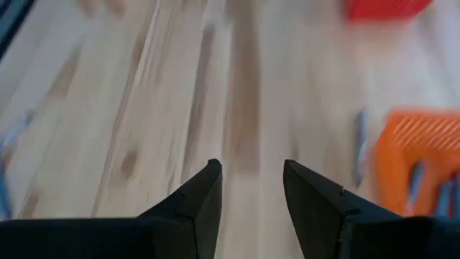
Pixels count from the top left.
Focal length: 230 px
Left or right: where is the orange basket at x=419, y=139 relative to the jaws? Right.
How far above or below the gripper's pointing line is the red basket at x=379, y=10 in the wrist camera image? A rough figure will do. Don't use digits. Ten centimetres up.
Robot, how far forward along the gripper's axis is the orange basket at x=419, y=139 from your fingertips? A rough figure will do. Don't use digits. Twelve centimetres.
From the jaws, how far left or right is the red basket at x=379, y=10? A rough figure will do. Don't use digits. Nineteen centimetres right.
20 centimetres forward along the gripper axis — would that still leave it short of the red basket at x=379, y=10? Yes.
